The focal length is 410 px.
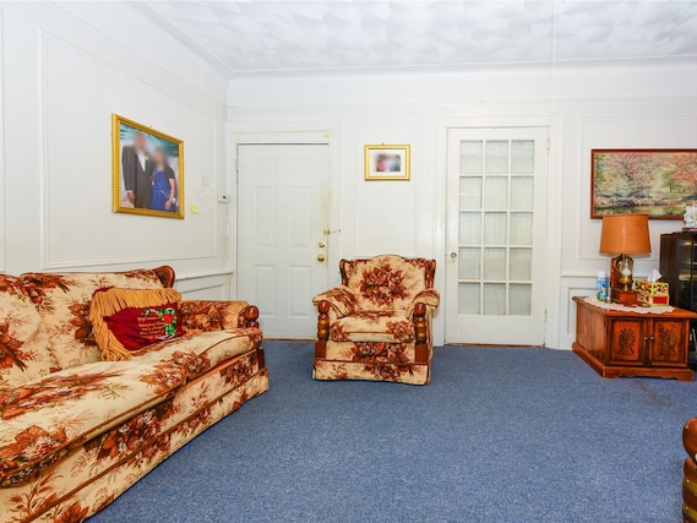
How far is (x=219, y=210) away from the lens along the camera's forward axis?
409 centimetres

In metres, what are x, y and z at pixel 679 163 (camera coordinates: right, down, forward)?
(2.95, -0.87, 3.62)

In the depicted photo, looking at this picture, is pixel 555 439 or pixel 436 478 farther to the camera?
pixel 555 439

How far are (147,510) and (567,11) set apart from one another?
3.74m

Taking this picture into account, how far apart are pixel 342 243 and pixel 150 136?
1882 millimetres

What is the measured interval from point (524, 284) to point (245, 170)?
2.98 metres

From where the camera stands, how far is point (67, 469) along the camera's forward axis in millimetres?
1440

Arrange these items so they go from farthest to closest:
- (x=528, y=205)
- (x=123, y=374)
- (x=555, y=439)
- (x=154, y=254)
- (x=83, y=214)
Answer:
1. (x=528, y=205)
2. (x=154, y=254)
3. (x=83, y=214)
4. (x=555, y=439)
5. (x=123, y=374)

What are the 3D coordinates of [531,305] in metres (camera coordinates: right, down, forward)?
(1.75, 0.42, 3.93)

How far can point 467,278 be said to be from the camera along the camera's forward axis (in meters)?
4.01

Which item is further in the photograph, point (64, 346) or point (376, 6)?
point (376, 6)

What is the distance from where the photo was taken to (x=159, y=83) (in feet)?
10.4

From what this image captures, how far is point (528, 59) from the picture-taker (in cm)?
358

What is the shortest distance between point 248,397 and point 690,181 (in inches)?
162

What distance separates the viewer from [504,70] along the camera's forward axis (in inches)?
149

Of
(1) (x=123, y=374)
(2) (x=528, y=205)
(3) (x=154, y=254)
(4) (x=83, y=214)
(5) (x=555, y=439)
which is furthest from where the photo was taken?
(2) (x=528, y=205)

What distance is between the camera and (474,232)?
3.99 m

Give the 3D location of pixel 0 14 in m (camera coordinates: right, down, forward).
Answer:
(-1.69, -1.20, 2.05)

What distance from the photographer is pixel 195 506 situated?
5.24 feet

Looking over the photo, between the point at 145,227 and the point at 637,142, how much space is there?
423 cm

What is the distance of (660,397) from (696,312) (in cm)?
95

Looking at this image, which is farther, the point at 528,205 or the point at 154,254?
the point at 528,205

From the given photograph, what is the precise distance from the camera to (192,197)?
12.0ft
